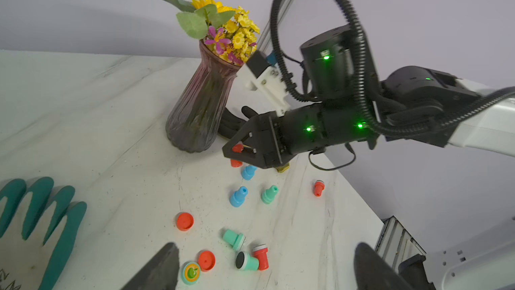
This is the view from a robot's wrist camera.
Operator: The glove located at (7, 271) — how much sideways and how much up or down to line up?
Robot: 276 mm left and 146 mm down, roughly.
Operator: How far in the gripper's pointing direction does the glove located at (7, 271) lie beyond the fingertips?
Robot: It's 86 mm.
